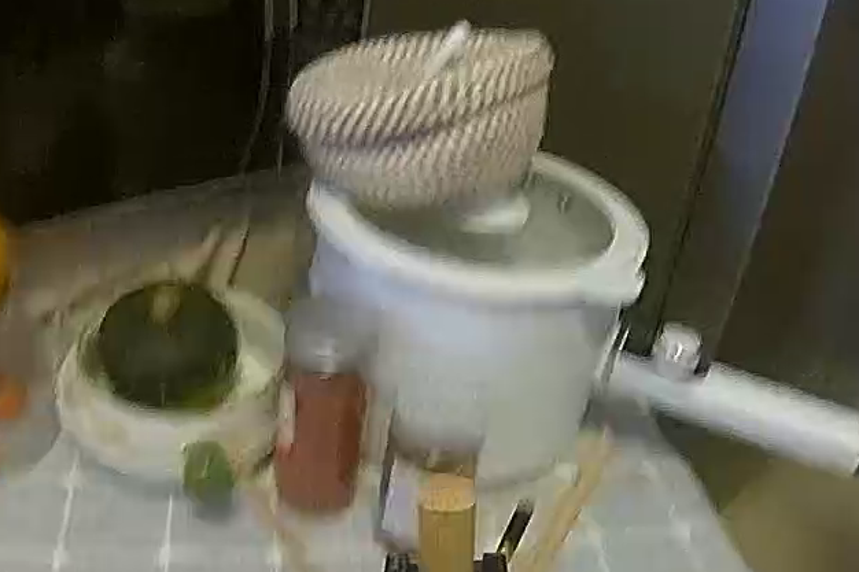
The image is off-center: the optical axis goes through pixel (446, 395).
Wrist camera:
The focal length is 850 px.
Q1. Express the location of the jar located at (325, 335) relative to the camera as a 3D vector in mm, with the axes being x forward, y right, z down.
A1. (499, -74, -24)

